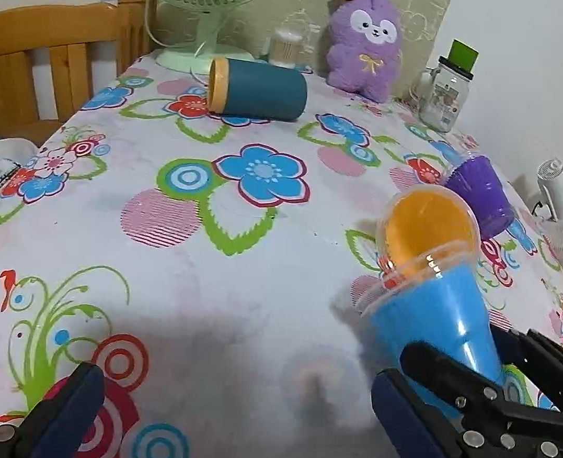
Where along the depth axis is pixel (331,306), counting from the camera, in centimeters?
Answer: 19.5 centimeters
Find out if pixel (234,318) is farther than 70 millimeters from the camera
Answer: yes
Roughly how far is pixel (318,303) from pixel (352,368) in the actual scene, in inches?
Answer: 1.8 inches
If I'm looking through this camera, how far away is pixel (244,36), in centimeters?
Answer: 56.4 centimeters
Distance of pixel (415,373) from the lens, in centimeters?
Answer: 13.1 centimeters
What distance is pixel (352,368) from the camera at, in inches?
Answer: 6.6 inches
